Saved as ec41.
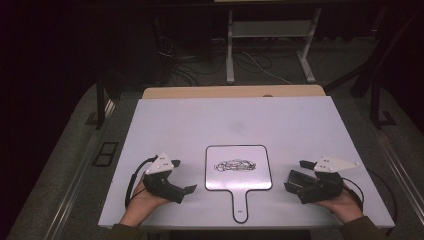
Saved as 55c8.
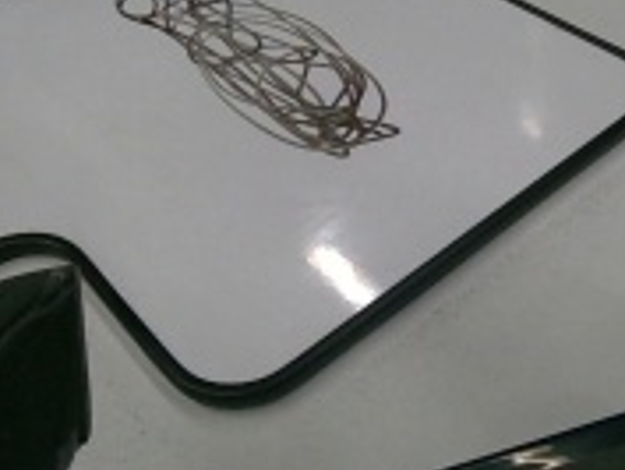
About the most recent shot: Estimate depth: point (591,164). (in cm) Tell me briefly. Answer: It's 20.1 centimeters away.
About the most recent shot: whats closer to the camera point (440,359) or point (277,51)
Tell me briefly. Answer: It's point (440,359).
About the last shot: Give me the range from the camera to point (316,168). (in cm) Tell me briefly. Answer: 20.9 centimeters or so.
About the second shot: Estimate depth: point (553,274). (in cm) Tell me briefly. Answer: About 18.1 centimeters from the camera.
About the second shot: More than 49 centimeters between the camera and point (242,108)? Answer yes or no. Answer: no
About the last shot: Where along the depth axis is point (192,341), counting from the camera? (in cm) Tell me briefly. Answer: Its depth is about 17.6 centimeters.
